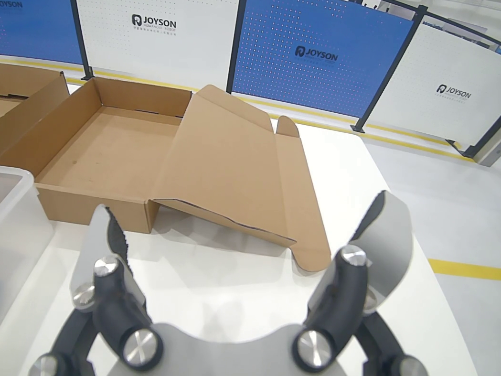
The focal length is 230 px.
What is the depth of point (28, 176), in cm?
23.0
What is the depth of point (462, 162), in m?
2.325
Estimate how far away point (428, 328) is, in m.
0.280
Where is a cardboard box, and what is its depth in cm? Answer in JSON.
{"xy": [119, 145], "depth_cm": 42.7}
